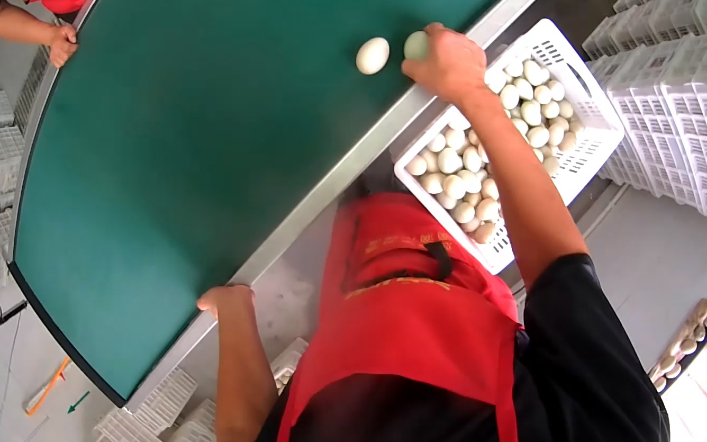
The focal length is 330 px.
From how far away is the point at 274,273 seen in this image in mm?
1471

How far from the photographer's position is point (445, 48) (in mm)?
365

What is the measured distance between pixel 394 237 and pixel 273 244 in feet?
0.719

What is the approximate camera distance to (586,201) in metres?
1.233

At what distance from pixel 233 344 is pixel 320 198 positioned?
0.264m

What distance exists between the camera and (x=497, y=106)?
36.1 cm

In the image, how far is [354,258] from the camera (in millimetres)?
566

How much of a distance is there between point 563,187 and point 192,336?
35.01 inches

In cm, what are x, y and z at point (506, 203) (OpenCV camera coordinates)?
(19.1, -2.0, 37.3)

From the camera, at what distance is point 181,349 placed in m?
0.649

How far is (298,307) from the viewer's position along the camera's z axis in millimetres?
1617

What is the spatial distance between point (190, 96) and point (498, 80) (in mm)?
648

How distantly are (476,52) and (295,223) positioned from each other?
38.0cm

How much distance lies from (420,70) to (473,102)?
9.1cm

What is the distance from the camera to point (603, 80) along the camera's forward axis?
77.8 cm

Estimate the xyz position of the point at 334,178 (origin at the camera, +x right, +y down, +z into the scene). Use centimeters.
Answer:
(-3.0, -6.6, 50.3)

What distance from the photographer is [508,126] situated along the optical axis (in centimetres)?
35.7

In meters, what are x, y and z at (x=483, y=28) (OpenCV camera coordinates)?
(0.208, -0.300, 0.417)
